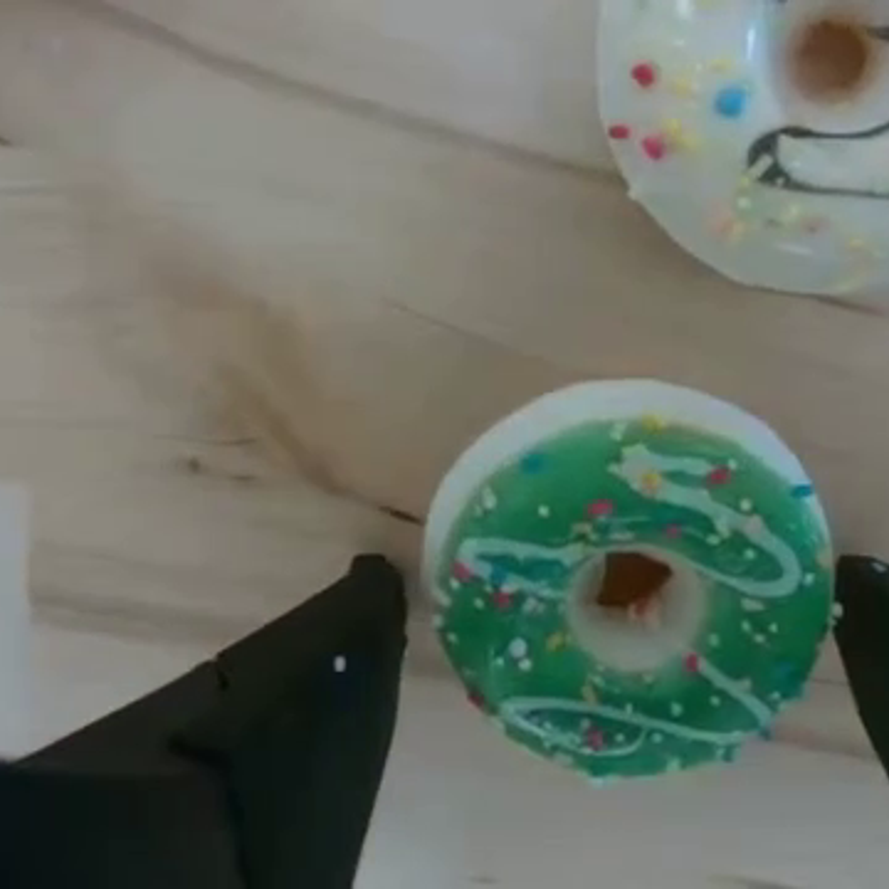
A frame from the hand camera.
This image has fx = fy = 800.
Suppose a toss meant for the small green donut at [630, 593] hit the white donut at [840, 124] instead. Did it go wide to the left or right of the target, as seen by the camera?
Answer:
Right.
Is the small green donut at [630, 593] closer to the right or left edge of the photo?
Answer:
Right.
